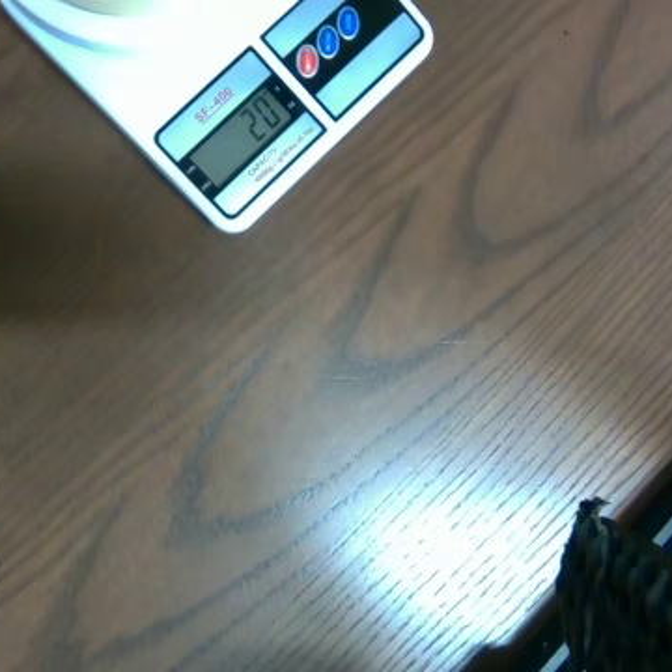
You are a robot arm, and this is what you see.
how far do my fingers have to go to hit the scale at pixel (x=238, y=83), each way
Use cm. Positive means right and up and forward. -1.9, 5.3, 25.0
